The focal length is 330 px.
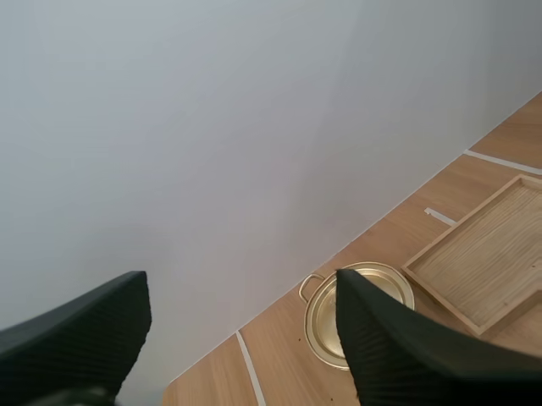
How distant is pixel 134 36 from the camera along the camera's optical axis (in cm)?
42.6

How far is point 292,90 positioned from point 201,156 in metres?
0.180

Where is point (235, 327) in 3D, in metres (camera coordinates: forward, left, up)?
(0.672, 0.086, -0.258)

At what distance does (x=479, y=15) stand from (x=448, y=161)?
273 mm

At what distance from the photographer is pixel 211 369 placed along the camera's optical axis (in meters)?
0.642

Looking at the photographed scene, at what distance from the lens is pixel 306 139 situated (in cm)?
56.8

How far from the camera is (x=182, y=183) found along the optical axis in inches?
20.66

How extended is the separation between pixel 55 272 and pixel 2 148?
0.200 meters

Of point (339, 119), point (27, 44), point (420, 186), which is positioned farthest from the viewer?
point (420, 186)

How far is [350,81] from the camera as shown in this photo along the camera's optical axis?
1.817 ft

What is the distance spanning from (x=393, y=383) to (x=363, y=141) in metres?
0.573

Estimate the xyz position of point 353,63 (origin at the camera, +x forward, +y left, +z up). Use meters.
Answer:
(0.544, -0.127, 0.230)

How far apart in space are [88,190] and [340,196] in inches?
16.89

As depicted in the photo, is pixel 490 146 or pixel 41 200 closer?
pixel 41 200

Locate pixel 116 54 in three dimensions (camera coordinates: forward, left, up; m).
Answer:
(0.427, 0.210, 0.194)

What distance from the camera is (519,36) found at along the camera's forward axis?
63.2 centimetres

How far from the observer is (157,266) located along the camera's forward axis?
1.859 ft

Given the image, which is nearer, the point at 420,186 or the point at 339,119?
the point at 339,119

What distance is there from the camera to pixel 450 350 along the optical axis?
0.060m

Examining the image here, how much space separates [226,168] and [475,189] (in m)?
0.458

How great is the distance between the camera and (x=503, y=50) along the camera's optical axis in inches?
24.87

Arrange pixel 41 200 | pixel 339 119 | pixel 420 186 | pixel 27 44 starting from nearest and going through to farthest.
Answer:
1. pixel 27 44
2. pixel 41 200
3. pixel 339 119
4. pixel 420 186

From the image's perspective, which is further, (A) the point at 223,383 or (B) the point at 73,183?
(A) the point at 223,383
